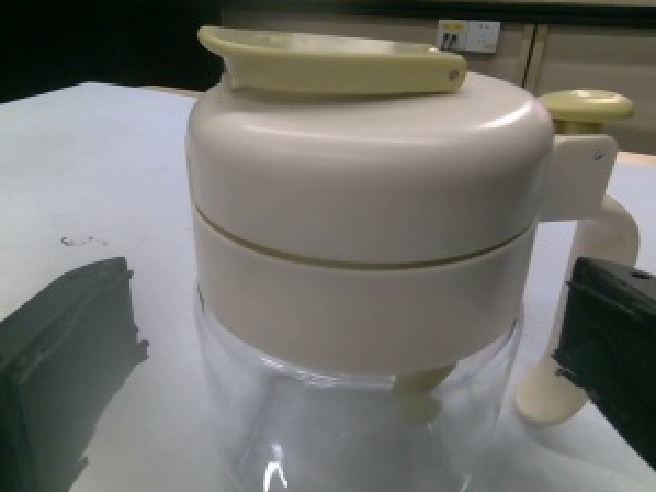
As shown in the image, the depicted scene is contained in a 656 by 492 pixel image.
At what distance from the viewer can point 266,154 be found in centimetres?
7.9

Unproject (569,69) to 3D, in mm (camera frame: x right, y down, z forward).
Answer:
(661, -486, 1340)

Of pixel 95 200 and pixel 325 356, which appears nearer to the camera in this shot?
pixel 325 356

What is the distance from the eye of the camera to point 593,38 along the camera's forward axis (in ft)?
4.217

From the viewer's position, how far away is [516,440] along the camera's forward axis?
162mm

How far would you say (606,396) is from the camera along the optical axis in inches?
3.30

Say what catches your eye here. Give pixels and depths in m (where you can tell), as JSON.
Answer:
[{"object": "jar", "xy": [365, 271]}, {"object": "cream side handle", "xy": [551, 394], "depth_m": 0.158}]

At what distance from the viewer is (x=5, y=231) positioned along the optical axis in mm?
282

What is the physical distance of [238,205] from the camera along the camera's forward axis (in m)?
0.085

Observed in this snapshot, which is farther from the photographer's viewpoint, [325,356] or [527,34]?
[527,34]

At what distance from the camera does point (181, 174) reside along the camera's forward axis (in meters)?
0.360

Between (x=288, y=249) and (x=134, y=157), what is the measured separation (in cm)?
35.1

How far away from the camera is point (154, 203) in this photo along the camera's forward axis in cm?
31.8

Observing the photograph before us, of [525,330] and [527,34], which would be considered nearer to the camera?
[525,330]

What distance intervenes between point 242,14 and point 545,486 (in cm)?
171.1

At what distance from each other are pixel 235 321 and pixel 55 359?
47 mm

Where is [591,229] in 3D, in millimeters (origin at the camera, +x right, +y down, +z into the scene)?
(62, -4, 116)

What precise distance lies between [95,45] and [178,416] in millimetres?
950
